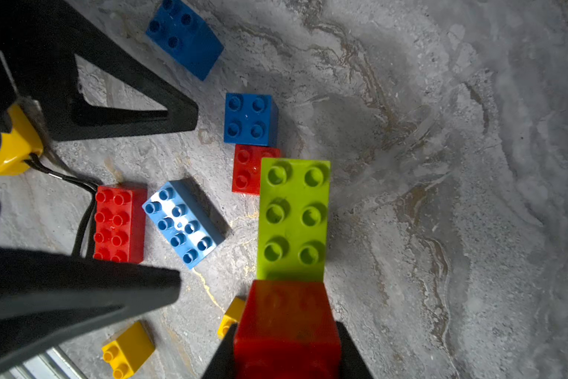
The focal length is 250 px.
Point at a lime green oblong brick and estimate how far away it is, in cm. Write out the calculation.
Position in the image: (293, 180)
Edge pixels: (258, 218), (327, 221)
Size in pixels = sqrt((327 - 258)**2 + (221 - 218)**2) = 69 px
True size ~ 3.1 cm
Depth = focal length * true size / size in pixels = 250 * 3.1 / 69 = 11.2 cm
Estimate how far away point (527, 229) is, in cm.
19.2
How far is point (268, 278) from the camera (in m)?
0.114
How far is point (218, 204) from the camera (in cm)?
21.8
